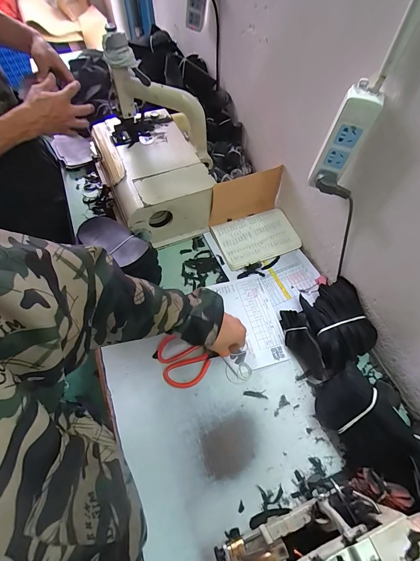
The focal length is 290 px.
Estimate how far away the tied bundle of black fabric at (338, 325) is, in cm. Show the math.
Opposite edges: (319, 286), (356, 359)
True size ≈ 17.2 cm
Size in pixels = √((356 − 319)² + (359 − 286)²) = 82 px
Depth = focal length × true size / size in pixels = 290 × 17.2 / 82 = 60.8 cm
